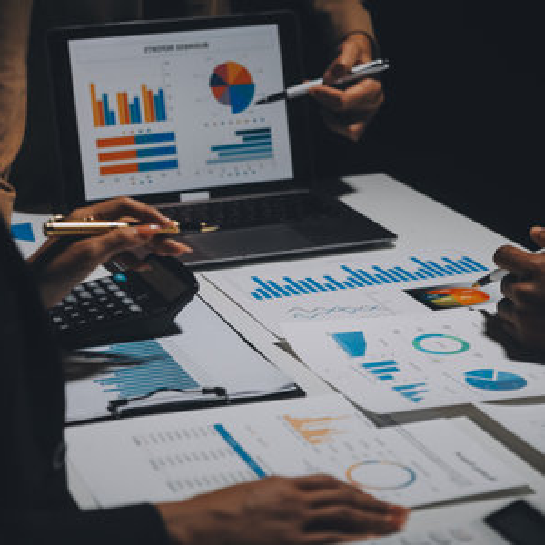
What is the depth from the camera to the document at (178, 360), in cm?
188.5
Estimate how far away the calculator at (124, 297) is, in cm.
195.9
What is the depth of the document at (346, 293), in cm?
207.0
